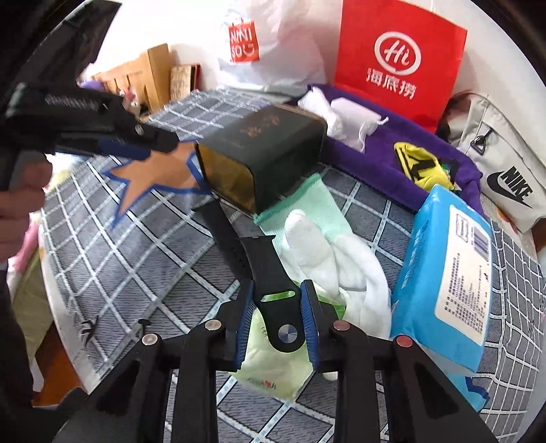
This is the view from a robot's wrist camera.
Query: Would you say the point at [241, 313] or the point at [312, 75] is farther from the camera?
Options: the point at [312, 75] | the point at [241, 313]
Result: the point at [312, 75]
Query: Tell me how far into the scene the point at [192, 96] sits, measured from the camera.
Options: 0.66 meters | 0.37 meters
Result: 0.37 meters
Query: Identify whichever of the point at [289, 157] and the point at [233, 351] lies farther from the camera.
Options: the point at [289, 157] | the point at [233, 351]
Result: the point at [289, 157]
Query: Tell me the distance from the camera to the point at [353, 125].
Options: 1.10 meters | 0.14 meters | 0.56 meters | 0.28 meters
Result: 0.28 meters
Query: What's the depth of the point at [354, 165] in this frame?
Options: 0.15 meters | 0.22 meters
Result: 0.22 meters
